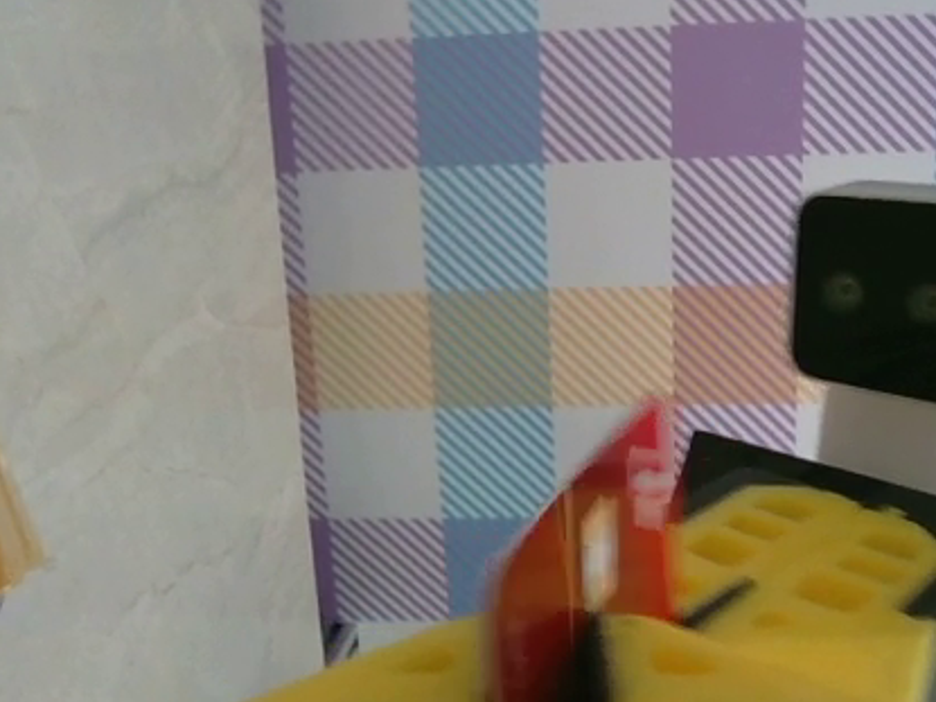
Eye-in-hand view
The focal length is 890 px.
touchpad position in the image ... Not found
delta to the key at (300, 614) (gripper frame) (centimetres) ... No key in this image
wrist-cam vertical offset from the tool axis to the card at (594, 536) (centimetres) ... 1.4 up
